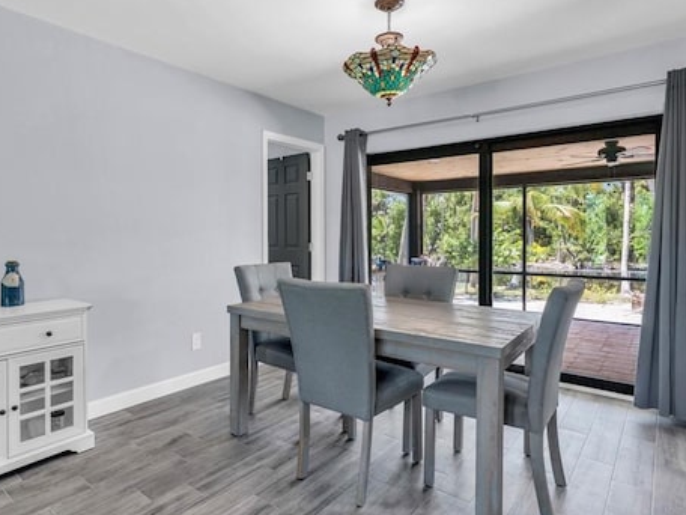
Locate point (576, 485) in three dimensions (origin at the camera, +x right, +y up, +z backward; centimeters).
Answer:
(110, -108, -230)

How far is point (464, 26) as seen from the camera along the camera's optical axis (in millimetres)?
2771

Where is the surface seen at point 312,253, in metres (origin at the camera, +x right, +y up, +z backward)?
(-0.34, 0.05, -4.82)

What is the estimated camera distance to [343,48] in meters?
3.06

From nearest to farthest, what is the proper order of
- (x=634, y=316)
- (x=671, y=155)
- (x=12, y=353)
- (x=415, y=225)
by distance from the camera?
(x=12, y=353), (x=671, y=155), (x=634, y=316), (x=415, y=225)

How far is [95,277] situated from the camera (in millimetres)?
2885

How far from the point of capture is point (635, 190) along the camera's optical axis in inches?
135

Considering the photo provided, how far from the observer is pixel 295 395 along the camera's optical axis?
3.41 meters

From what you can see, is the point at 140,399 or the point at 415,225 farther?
the point at 415,225

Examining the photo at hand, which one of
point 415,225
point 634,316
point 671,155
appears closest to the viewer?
point 671,155

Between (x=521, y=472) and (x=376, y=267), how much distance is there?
2659 millimetres

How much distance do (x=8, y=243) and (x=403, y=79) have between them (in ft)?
7.75

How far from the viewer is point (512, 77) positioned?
12.2ft

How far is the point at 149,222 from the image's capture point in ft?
10.5

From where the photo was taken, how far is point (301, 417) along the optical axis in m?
2.27

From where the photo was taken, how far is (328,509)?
2.04 m

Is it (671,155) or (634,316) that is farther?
(634,316)

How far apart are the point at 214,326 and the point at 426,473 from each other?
2120mm

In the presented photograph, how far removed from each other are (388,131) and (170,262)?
240 cm

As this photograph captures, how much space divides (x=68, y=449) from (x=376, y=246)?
3.22m

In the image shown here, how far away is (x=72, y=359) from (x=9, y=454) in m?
0.50

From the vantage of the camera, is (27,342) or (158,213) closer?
(27,342)

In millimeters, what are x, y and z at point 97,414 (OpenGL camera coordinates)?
(-1614, -1023, -2926)
